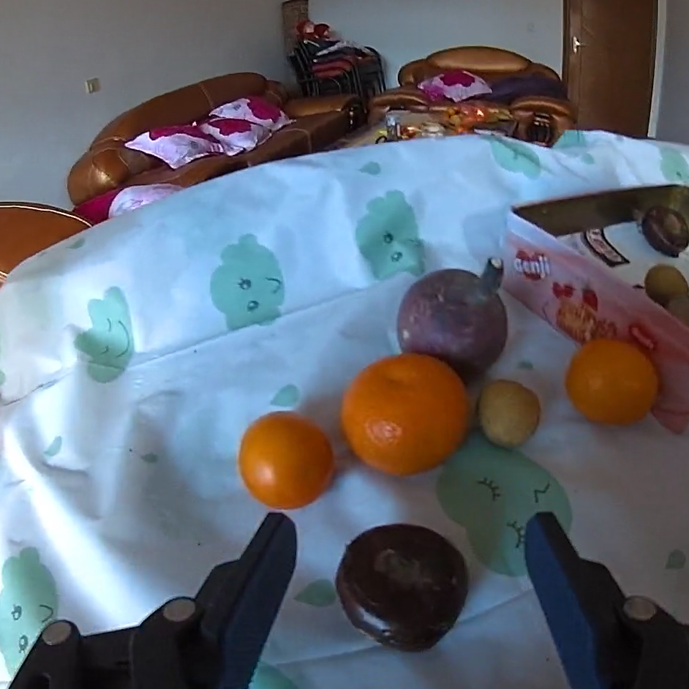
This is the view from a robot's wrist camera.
Which object has the smaller footprint in reality, the dark brown round fruit at [404, 582] or the small yellow-brown round fruit at [509, 407]?
Answer:
the small yellow-brown round fruit
To get the dark brown round fruit at [404, 582] to the small yellow-brown round fruit at [509, 407], which way does it have to go in the frame: down or up?
Answer:
up
The small yellow-brown round fruit at [509, 407] is fixed in place; which horizontal direction should the dark brown round fruit at [404, 582] be shifted to reach it?
Answer:
right
